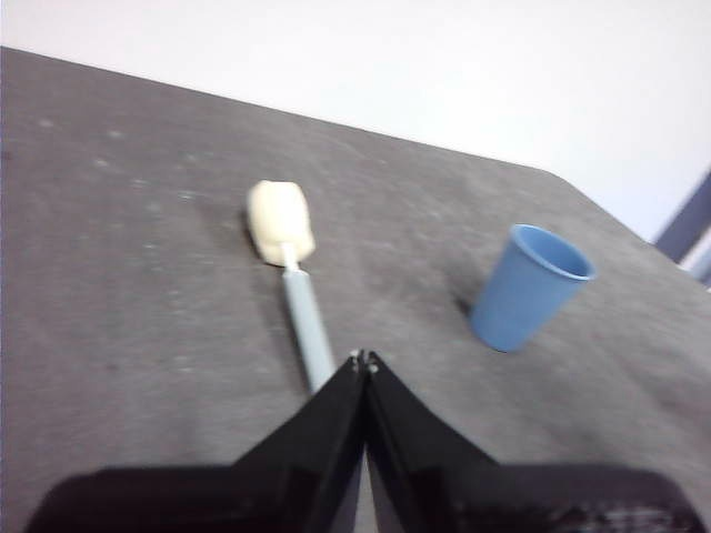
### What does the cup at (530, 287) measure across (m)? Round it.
0.07 metres

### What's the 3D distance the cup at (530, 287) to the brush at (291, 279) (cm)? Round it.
21 centimetres

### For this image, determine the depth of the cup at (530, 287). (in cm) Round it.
45 centimetres

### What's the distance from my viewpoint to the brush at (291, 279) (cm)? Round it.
42 centimetres

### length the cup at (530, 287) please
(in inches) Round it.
5 inches

